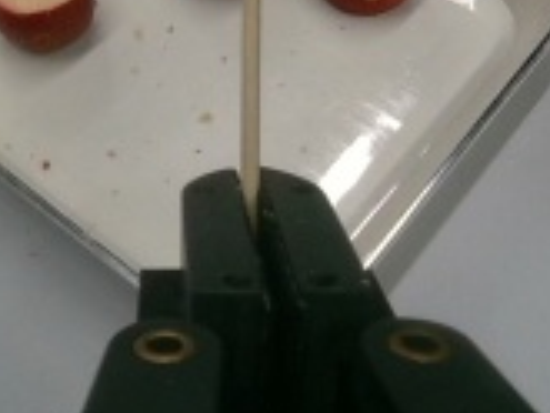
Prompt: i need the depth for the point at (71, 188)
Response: 6.8 inches

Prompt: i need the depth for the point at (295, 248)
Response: 3.3 inches

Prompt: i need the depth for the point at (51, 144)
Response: 7.1 inches

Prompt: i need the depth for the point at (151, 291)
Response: 3.3 inches

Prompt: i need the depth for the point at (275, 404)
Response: 3.2 inches

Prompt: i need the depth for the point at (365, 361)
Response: 2.7 inches

